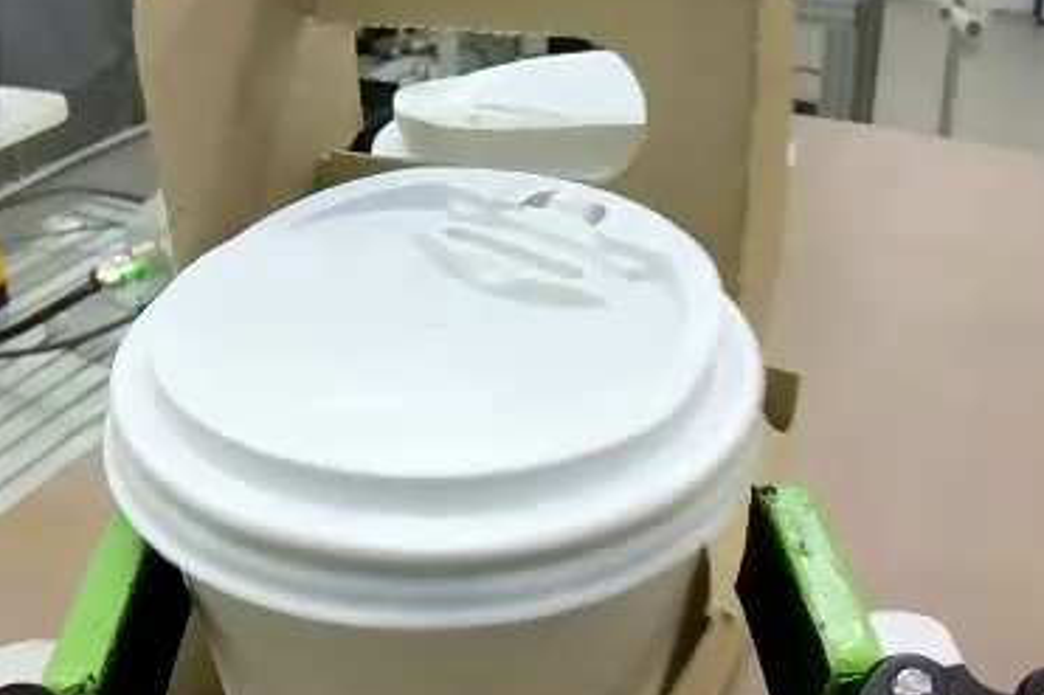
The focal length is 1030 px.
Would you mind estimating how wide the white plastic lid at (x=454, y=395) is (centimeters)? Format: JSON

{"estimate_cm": 6.8}

